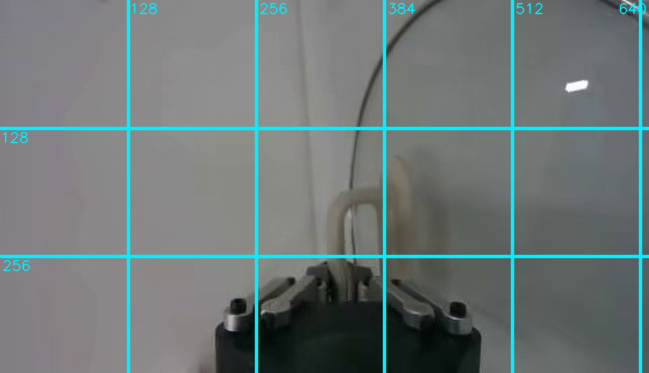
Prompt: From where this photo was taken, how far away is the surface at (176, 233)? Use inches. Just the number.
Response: 18.6

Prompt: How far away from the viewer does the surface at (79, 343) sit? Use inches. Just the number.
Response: 17.6

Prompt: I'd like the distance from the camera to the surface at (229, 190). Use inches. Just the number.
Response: 19.1

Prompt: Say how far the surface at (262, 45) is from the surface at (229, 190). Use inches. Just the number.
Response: 8.4

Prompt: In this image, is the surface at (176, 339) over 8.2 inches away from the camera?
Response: Yep

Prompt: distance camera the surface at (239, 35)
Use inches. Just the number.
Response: 18.5

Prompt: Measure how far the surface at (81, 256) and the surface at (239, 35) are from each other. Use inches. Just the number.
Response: 14.6

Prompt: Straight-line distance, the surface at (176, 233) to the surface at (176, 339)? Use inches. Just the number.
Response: 6.1

